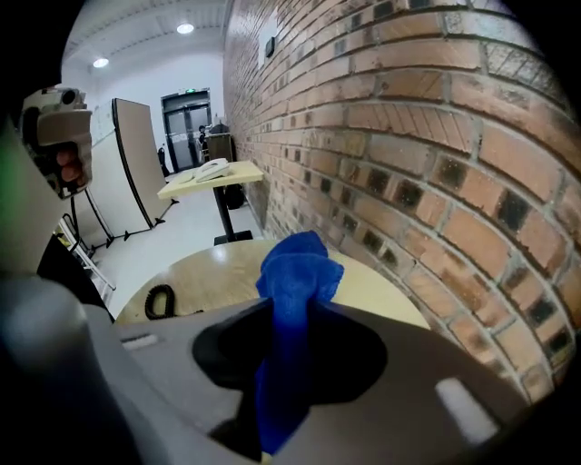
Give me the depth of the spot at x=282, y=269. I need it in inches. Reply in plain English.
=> In camera coordinates, the spot at x=282, y=269 has a depth of 4.1 inches.
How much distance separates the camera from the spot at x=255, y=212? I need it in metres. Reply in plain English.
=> The estimated depth of the spot at x=255, y=212 from the camera is 1.573 metres.
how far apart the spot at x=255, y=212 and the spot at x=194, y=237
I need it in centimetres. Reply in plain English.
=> The straight-line distance between the spot at x=255, y=212 and the spot at x=194, y=237 is 82.3 centimetres.
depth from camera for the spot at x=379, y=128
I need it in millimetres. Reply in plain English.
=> The camera sees the spot at x=379, y=128 at a depth of 186 millimetres.
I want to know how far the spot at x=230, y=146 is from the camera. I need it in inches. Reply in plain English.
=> Looking through the camera, the spot at x=230, y=146 is about 82.9 inches away.
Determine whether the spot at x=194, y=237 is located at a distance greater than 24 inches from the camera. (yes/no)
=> Yes
